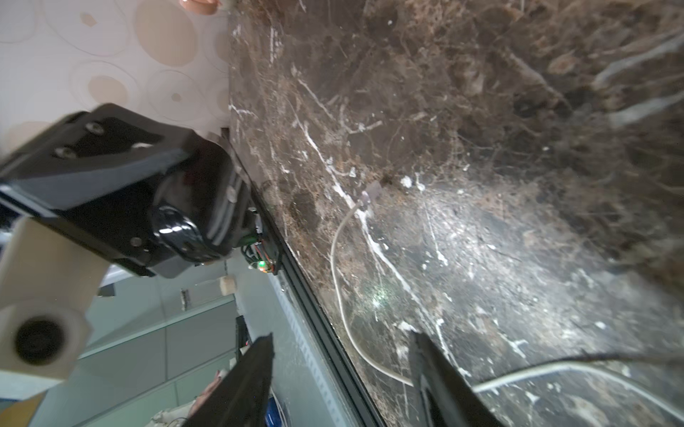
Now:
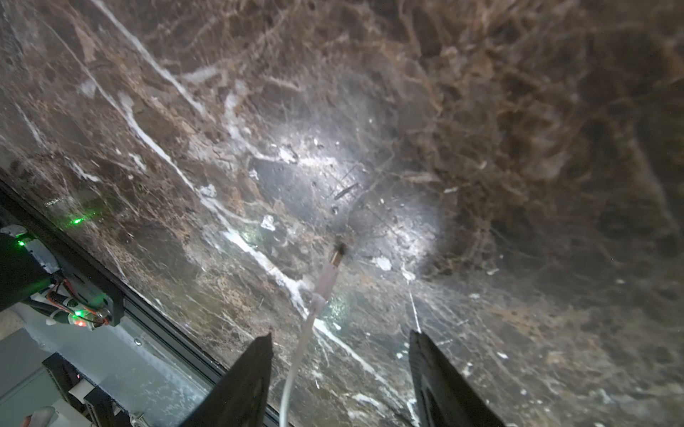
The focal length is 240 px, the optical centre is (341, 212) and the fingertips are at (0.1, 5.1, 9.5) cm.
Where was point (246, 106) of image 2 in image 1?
[347, 108]
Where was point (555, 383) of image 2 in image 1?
[540, 270]
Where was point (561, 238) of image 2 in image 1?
[497, 128]
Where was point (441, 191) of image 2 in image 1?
[429, 121]
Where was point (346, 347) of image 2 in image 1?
[392, 266]
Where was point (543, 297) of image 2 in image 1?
[501, 178]
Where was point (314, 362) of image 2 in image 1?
[374, 289]
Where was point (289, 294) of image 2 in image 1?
[361, 224]
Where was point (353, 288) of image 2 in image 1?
[393, 208]
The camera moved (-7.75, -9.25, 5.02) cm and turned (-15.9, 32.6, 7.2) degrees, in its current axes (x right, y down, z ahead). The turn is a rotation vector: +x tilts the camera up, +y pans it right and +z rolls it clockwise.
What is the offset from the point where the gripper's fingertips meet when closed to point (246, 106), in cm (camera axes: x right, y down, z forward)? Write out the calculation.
Match in image 1: (347, 108)
Lens distortion: small, but non-square pixels can throw off triangulation
Depth by eye: about 10.4 cm
Right of the camera: about -4.1 cm
Down from the camera: about -4.3 cm
From the fingertips = (right, down, depth) - fingertips = (-4.1, -4.3, 10.4) - (0.1, 5.1, 9.5) = (-4.2, -9.4, 0.9) cm
Would the fingertips close on that exact spot? no
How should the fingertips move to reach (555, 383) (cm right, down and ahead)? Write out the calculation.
Match in image 1: (540, 270)
Lens distortion: small
Without the rotation = (540, 270) rotated by (15.9, -32.6, -7.2) degrees = (370, 184)
Shift in y = 184 - 383 = -199 px
Pixels from centre = 184 - 212 = -28 px
Depth = (focal length * move down - pixels from centre * move ahead) / shift = (240 * (-9.25) - (-28) * 5.02) / (-199) = (-2220 - (-140.56)) / (-199) = -2079.44 / (-199) = 10.4 cm
Right of the camera: about 9.3 cm
Down from the camera: about 6.9 cm
From the fingertips = (right, down, depth) - fingertips = (9.3, 6.9, 10.4) - (0.1, 5.1, 9.5) = (9.2, 1.8, 0.9) cm
Would the fingertips close on that exact spot? no
